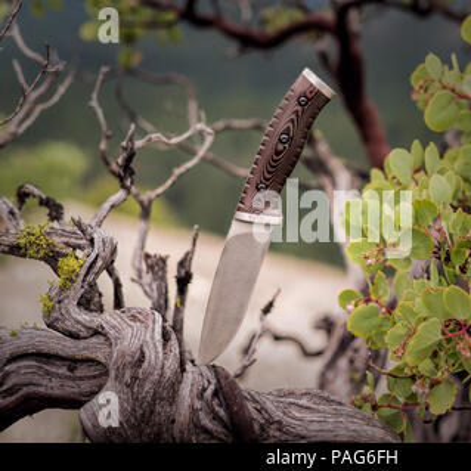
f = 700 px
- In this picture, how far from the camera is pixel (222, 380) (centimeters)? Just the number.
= 50.6
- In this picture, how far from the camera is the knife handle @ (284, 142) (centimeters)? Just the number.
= 53.7
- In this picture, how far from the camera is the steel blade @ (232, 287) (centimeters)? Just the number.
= 53.9
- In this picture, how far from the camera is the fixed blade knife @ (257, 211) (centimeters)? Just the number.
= 53.8
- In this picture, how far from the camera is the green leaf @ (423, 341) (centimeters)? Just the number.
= 47.2
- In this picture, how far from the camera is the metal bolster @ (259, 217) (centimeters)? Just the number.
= 53.5
